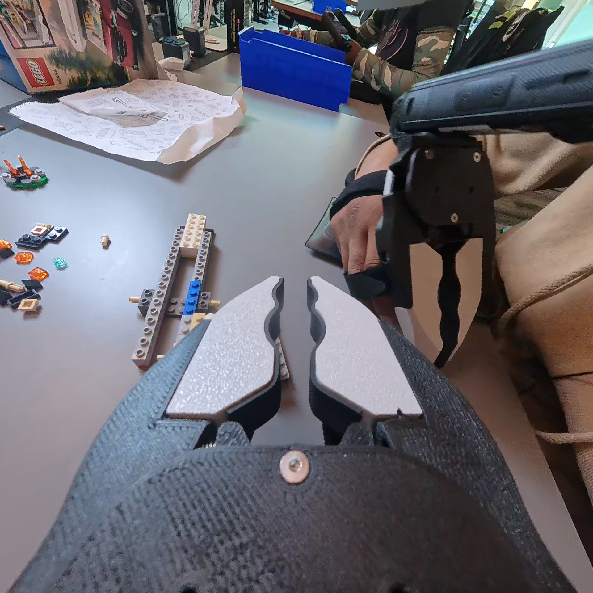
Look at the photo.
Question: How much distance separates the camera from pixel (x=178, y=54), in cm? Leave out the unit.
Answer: 62.4

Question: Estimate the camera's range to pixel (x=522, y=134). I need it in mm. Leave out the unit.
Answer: 258

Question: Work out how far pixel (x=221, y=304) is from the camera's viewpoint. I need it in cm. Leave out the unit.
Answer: 20.7

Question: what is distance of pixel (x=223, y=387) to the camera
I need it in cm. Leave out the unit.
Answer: 6.9

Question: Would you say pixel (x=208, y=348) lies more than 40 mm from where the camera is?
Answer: yes

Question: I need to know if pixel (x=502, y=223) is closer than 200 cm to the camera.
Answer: yes

